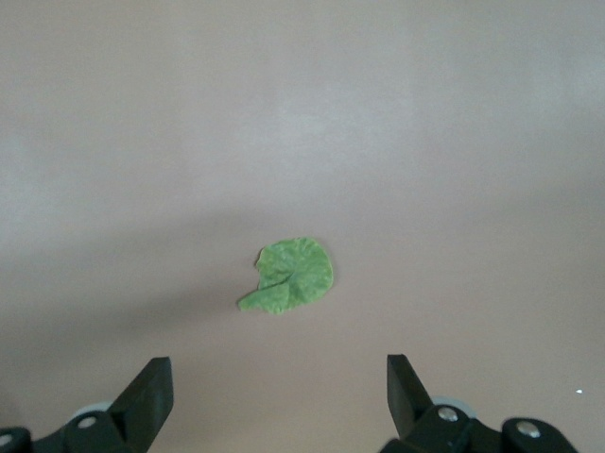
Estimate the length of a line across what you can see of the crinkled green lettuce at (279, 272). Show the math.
Physical size: about 10.4 cm
Edge pixels: (270, 244), (292, 308)
Apparent size = sqrt((292 - 270)^2 + (308 - 244)^2) = 68 px
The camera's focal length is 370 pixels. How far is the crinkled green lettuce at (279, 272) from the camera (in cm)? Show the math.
Depth = focal length * physical size / apparent size = 370 * 10.4 / 68 = 56.6 cm
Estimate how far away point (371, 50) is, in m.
0.509
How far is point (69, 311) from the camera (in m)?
0.519
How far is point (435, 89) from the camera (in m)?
0.526
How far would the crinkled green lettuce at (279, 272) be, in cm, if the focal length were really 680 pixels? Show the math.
Depth = focal length * physical size / apparent size = 680 * 10.4 / 68 = 104.0 cm
